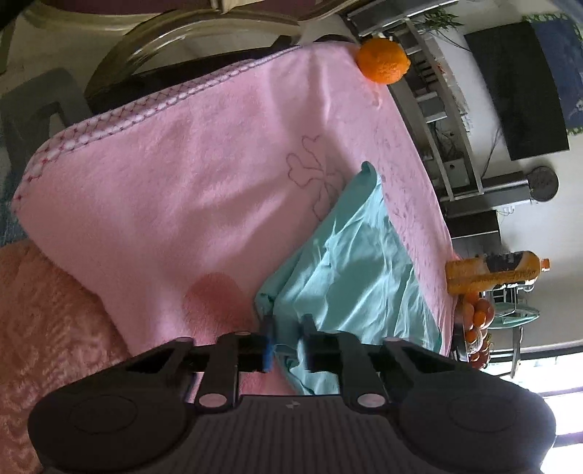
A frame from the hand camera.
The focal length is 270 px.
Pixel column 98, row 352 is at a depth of 0.092 metres.
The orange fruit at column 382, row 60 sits 0.363 metres from the camera.
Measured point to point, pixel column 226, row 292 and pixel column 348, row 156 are 0.224 metres apart.
